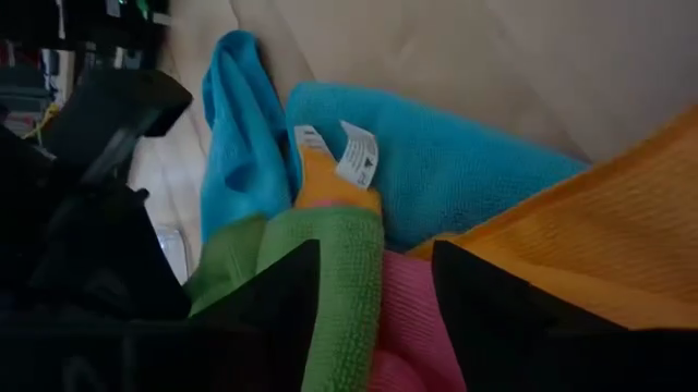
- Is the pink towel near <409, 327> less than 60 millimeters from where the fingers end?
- Yes.
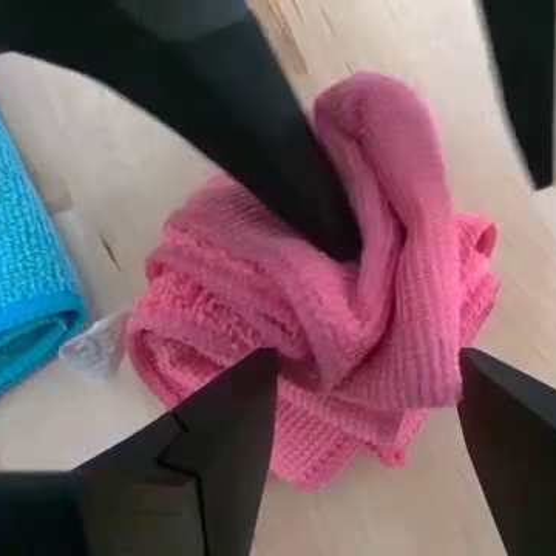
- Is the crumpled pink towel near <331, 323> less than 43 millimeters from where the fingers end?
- Yes.
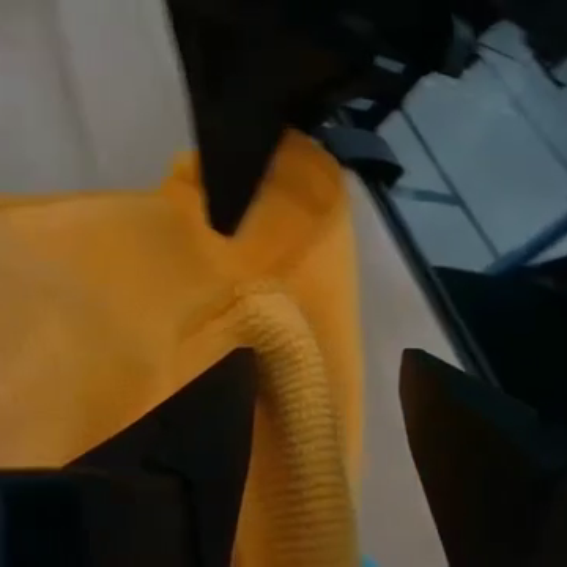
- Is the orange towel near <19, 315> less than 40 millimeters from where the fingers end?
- No.
